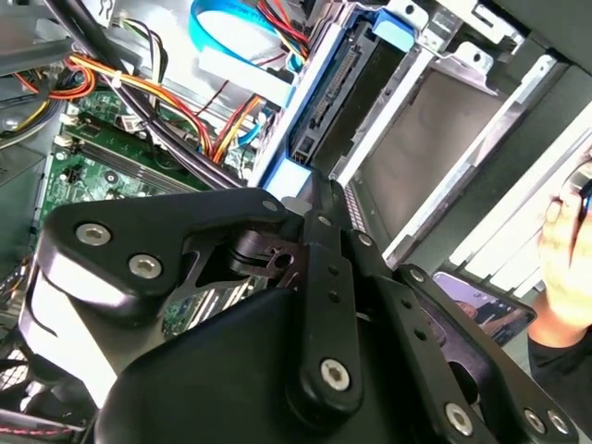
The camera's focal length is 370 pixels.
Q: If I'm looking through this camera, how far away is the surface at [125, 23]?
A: 0.244 metres.
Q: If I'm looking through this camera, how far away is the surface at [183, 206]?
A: 0.093 metres.
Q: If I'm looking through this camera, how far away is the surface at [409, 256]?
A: 0.185 metres.
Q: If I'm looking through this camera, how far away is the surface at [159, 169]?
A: 0.288 metres.
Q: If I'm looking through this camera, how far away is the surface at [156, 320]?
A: 0.074 metres.
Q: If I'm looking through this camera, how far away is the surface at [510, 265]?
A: 0.409 metres.
